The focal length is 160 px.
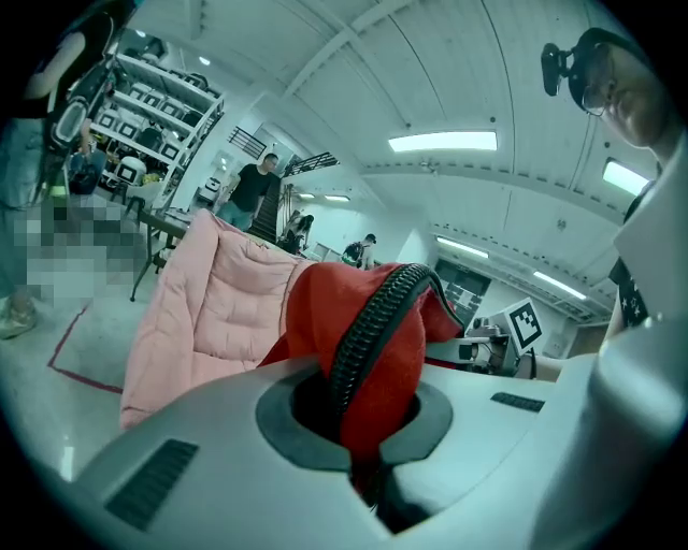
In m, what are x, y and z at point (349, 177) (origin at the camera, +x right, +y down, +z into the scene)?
(0.153, -2.542, 3.936)

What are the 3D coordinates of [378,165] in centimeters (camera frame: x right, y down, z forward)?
(70.4, -218.4, 290.3)

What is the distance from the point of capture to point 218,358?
48.9cm

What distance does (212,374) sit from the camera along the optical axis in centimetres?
41.6

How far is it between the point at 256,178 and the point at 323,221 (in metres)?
3.497

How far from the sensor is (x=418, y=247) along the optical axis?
402.6 cm

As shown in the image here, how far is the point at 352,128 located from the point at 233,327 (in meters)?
3.161

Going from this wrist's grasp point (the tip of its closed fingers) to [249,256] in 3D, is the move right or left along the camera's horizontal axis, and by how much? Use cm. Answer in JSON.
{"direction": "left", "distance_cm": 41.3}

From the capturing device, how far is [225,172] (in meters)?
4.401

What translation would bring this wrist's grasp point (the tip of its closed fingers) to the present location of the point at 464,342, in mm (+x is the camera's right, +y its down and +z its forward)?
(148, 35, 62)

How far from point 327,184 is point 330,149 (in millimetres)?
2460

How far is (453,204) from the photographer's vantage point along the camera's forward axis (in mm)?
2709

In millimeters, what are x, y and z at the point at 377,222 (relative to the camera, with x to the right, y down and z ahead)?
(888, -1338, 4126)

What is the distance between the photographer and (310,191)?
5658mm

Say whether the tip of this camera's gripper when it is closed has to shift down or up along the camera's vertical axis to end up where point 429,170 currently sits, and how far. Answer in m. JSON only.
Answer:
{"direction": "up", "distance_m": 1.449}

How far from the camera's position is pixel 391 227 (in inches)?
151.16

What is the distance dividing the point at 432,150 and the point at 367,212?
2680 millimetres

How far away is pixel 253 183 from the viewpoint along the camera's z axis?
1.930 metres

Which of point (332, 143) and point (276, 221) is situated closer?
point (332, 143)

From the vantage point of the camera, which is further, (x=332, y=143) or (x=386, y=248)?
(x=386, y=248)

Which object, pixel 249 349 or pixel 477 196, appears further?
pixel 477 196

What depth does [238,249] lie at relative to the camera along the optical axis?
60.2 centimetres

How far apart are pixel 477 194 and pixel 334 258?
11.249ft

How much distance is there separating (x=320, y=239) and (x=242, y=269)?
4.666 m

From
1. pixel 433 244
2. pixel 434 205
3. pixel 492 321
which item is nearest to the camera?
pixel 492 321

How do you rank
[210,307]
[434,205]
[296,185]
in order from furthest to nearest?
[296,185] → [434,205] → [210,307]

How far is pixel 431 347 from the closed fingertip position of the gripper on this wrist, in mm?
132
